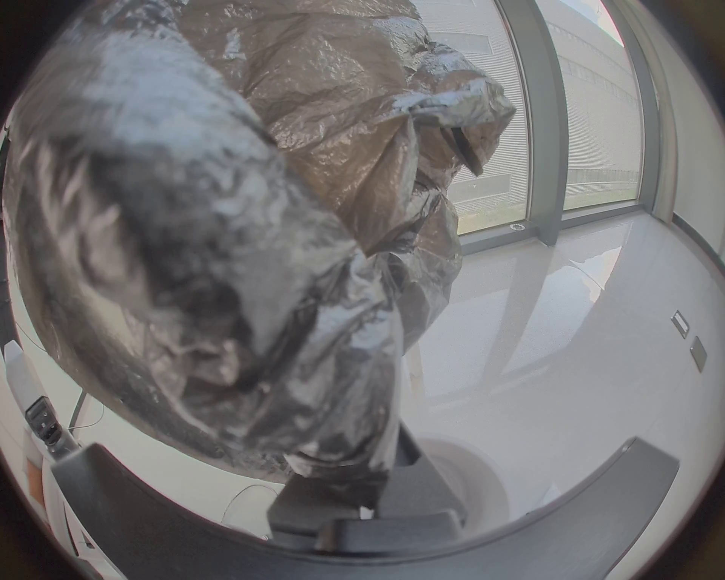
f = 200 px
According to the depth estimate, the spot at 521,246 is 73.3 cm from the camera.
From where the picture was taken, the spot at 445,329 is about 57.1 cm away.
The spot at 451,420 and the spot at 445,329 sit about 26.9 cm from each other.
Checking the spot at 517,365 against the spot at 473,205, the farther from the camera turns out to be the spot at 473,205.
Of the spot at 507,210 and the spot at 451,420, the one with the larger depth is the spot at 507,210.
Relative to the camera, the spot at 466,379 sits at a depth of 43.9 cm.
